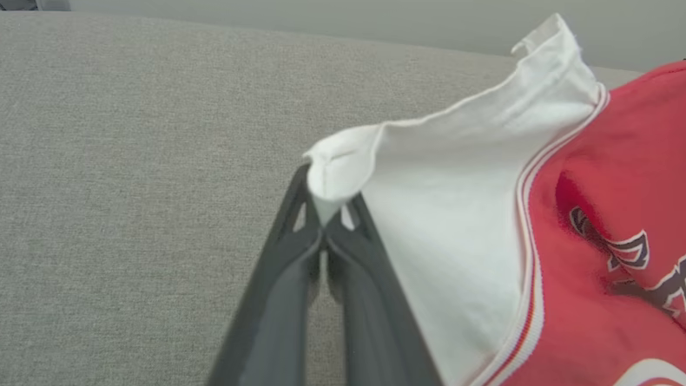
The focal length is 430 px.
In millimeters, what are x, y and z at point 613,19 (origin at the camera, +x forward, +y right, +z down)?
(730, 465, -299)

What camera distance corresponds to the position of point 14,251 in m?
0.237

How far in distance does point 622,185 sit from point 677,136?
6.5 centimetres

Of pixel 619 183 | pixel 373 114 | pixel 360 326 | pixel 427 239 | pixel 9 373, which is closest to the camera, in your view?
pixel 360 326

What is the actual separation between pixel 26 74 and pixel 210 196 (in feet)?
0.667

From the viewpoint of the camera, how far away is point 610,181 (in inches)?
11.30

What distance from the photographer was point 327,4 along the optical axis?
2.134 ft

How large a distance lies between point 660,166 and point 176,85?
37.1 centimetres

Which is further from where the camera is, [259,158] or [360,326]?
[259,158]

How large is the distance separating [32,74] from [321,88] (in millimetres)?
249

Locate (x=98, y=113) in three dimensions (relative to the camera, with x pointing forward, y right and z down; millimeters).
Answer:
(309, -191, -62)

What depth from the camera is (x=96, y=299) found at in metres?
0.234

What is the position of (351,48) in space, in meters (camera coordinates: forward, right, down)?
(0.454, 0.009, -0.160)

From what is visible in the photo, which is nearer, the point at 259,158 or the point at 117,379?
the point at 117,379

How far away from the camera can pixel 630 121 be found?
291 mm

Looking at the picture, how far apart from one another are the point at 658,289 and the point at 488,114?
0.224m

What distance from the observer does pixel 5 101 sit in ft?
0.983

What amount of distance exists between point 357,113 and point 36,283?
0.265 metres

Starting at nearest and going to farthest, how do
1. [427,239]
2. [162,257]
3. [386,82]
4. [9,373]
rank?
[427,239], [9,373], [162,257], [386,82]

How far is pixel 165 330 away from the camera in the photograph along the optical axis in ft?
0.771

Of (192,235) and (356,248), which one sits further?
(192,235)

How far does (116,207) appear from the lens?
10.51 inches

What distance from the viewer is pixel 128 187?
0.277 meters
